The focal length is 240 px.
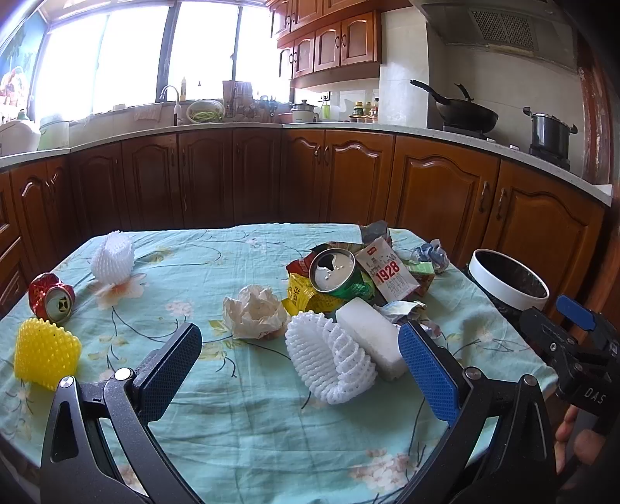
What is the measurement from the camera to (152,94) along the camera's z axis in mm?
1379

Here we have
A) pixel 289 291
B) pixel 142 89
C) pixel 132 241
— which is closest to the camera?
pixel 289 291

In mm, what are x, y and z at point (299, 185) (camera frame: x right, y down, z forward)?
(5, -448, 1504)

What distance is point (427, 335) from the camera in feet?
0.302

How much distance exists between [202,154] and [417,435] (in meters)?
1.550

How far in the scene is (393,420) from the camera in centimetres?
15.5

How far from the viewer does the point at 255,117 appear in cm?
171.0

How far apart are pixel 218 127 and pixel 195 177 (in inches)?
13.66

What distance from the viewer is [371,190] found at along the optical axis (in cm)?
105.4

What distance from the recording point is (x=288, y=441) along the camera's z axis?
14.0cm

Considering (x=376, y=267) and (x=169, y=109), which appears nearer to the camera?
(x=376, y=267)

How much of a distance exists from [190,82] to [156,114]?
0.402m

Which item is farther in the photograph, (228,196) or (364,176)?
(228,196)

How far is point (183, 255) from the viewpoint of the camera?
393 millimetres

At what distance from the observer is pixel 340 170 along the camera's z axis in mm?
1185

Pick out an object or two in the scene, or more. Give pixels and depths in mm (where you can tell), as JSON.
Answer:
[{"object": "green can", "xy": [334, 273], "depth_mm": 249}, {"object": "green flowered cloth", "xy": [252, 418], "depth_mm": 157}, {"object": "red crushed can", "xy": [50, 296]}, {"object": "yellow foam net", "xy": [46, 353]}, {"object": "white foam block", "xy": [371, 337], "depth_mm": 193}, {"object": "white foam net", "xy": [325, 356]}]

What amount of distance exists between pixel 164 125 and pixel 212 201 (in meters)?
0.805

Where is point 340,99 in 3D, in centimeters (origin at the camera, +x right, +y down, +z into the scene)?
(34.8, -130.8, 168.3)
